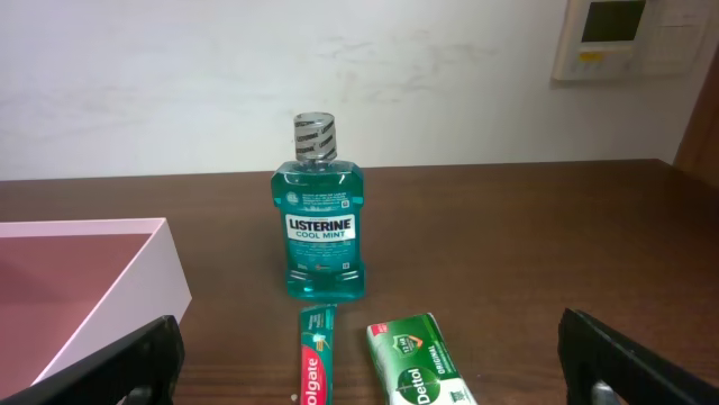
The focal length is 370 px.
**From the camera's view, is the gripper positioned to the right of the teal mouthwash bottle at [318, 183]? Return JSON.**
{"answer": true}

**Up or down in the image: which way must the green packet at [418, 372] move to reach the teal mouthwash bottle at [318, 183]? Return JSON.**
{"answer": "up"}

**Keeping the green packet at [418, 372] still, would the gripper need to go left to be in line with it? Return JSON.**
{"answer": false}

